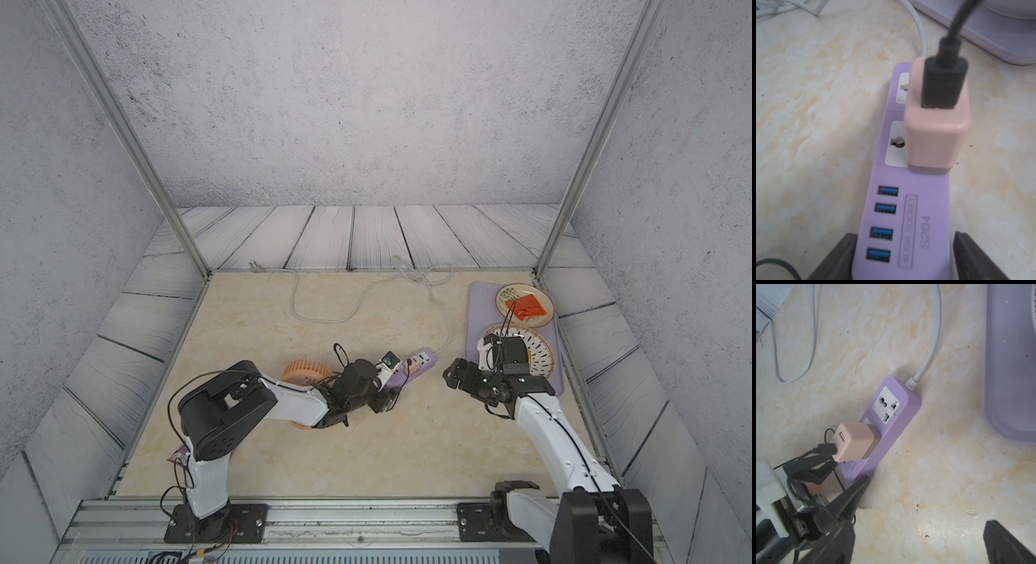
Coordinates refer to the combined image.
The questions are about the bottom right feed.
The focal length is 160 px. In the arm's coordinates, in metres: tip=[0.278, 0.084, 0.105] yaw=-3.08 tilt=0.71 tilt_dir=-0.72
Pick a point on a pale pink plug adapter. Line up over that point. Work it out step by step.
Pale pink plug adapter: at (854, 441)
Where the gripper would land: (963, 481)
Gap right in the picture: about -0.099 m
Gap up in the picture: about 0.040 m
Picture right, in the arm's axes = (cos(yaw), sin(yaw)) = (cos(-3.08), sin(-3.08)) = (-0.998, -0.062)
Picture up, in the arm's axes = (-sin(yaw), cos(yaw)) = (0.062, -0.998)
Move = gap right * picture right + gap up * picture up = -0.099 * (-0.998, -0.062) + 0.040 * (0.062, -0.998) = (0.101, -0.034) m
Target = tip + move = (0.278, 0.084) + (0.101, -0.034) = (0.379, 0.050) m
Distance to move = sqrt(0.101^2 + (-0.034)^2) = 0.107 m
Already lined up (within 0.02 m)? 0.107 >= 0.02, so no
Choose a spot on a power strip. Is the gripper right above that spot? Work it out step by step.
Power strip: at (908, 407)
Where the gripper would land: (963, 481)
Gap right in the picture: about -0.059 m
Gap up in the picture: about 0.078 m
Picture right, in the arm's axes = (cos(yaw), sin(yaw)) = (cos(-3.08), sin(-3.08)) = (-0.998, -0.062)
Picture up, in the arm's axes = (-sin(yaw), cos(yaw)) = (0.062, -0.998)
Move = gap right * picture right + gap up * picture up = -0.059 * (-0.998, -0.062) + 0.078 * (0.062, -0.998) = (0.064, -0.074) m
Target = tip + move = (0.278, 0.084) + (0.064, -0.074) = (0.342, 0.010) m
Distance to move = sqrt(0.064^2 + (-0.074)^2) = 0.098 m
Lined up (within 0.02 m)? 0.098 >= 0.02, so no
